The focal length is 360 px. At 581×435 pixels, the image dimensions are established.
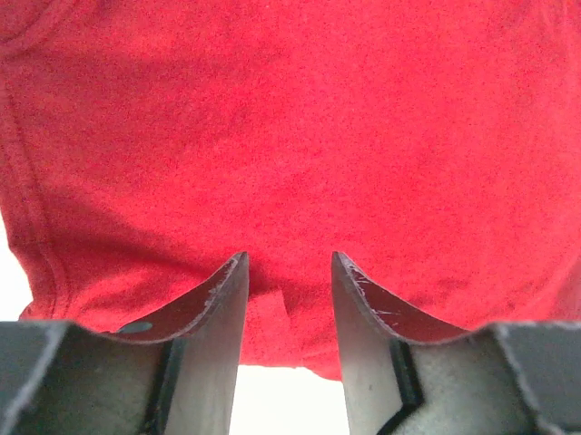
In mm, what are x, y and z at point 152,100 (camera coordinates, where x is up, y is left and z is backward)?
(67, 78, -195)

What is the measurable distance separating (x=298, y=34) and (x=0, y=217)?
0.645 feet

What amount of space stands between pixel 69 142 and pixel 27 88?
29 mm

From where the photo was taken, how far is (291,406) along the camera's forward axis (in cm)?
27.0

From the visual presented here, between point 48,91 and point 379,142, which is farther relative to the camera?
point 379,142

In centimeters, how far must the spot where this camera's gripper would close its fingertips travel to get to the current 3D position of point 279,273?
9.9

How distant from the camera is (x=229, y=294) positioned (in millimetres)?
104

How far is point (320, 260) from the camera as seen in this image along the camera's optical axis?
260 millimetres

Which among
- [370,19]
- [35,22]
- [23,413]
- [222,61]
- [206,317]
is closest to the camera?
[23,413]

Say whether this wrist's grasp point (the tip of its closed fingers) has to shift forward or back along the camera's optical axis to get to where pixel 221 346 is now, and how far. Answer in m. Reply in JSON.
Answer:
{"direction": "back", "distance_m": 0.055}

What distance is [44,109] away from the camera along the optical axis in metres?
0.174

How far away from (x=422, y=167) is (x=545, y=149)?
0.172 meters

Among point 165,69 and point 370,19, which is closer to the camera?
point 165,69

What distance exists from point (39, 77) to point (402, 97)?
0.766 ft

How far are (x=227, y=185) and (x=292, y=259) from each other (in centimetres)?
7.0

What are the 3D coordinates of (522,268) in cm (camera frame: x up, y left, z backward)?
(-5.2, -24.5, -37.7)

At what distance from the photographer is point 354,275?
117mm

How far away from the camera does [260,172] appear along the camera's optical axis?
23.0cm

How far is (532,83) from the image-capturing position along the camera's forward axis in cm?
33.9

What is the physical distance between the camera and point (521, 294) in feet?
1.255

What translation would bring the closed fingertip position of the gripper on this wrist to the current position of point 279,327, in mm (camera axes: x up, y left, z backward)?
(-54, 8, -87)

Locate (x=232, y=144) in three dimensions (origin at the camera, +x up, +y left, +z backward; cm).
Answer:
(4.7, 3.7, -21.9)

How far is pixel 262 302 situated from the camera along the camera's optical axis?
0.715 ft

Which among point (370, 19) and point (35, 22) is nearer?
point (35, 22)

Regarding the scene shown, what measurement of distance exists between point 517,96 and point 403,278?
8.18 inches

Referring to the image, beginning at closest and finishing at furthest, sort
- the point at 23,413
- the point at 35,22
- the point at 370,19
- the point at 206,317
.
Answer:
the point at 23,413
the point at 206,317
the point at 35,22
the point at 370,19

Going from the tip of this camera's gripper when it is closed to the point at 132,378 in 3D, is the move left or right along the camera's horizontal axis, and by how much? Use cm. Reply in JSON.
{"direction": "left", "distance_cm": 2.1}
